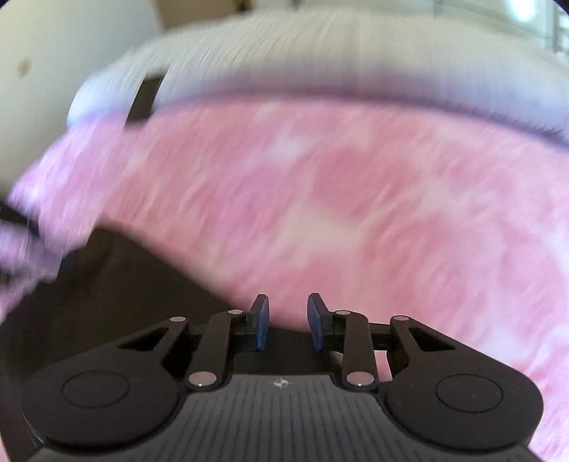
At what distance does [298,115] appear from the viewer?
12.16 inches

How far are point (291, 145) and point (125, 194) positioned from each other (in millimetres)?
195

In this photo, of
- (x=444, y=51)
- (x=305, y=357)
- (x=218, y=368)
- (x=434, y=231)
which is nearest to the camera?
(x=218, y=368)

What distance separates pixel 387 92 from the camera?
0.969ft

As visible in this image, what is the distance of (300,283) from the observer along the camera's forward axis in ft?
0.57

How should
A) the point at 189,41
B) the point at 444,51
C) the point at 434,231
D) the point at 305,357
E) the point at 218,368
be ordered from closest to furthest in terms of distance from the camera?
the point at 218,368 < the point at 305,357 < the point at 434,231 < the point at 444,51 < the point at 189,41

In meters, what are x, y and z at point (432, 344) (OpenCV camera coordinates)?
(0.051, 0.033, 0.073)

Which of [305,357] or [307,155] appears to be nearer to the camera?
[305,357]

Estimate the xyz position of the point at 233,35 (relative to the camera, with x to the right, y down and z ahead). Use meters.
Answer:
(-0.071, -0.332, 0.323)

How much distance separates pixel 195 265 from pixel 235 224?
1.83 inches

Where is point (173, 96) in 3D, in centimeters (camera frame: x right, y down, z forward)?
(-17.9, -25.2, 37.8)

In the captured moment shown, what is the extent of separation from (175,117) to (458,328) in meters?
0.44

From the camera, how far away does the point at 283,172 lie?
0.801 feet

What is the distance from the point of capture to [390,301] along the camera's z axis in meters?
0.16

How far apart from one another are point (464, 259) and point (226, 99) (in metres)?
0.38

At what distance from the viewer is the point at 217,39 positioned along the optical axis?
330mm

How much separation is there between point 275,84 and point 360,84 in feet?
0.38

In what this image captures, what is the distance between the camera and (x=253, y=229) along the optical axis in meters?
0.21

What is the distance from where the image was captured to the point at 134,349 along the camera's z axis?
0.234ft

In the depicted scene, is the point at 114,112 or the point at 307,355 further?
the point at 114,112

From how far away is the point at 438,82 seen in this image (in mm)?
259

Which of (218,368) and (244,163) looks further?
(244,163)

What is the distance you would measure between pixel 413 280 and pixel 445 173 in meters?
0.13
